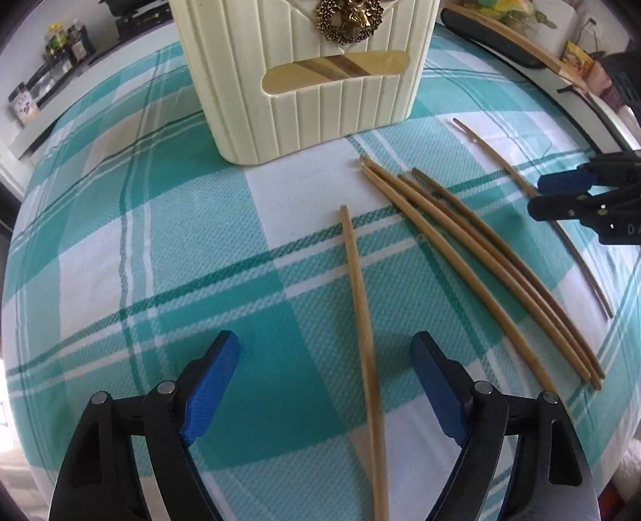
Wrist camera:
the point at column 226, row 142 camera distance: 0.140 metres
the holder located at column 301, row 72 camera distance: 0.110 metres
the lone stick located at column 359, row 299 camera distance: 0.122 metres
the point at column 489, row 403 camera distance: 0.058 metres
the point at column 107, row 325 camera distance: 0.114 metres
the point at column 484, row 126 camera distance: 0.187 metres
